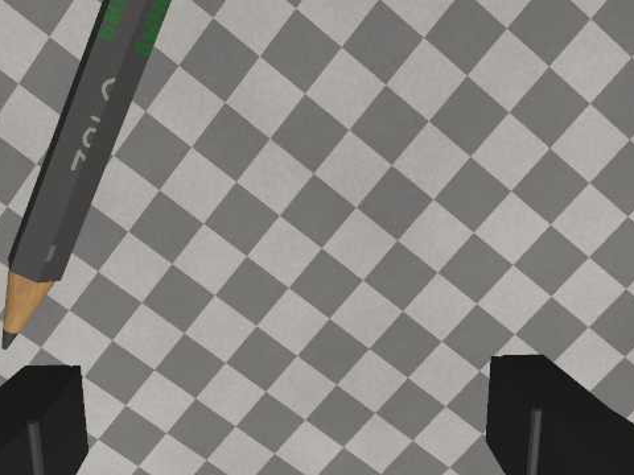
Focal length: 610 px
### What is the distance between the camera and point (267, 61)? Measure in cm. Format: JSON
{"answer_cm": 11.4}

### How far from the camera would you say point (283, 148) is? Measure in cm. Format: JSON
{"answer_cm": 11.8}

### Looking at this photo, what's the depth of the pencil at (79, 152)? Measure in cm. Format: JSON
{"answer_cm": 10.8}

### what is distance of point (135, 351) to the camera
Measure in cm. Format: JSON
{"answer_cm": 12.9}

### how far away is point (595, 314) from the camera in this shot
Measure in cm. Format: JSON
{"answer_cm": 12.7}

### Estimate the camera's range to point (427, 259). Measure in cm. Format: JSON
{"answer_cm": 12.4}

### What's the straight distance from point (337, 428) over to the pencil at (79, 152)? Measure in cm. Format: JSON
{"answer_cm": 7.8}

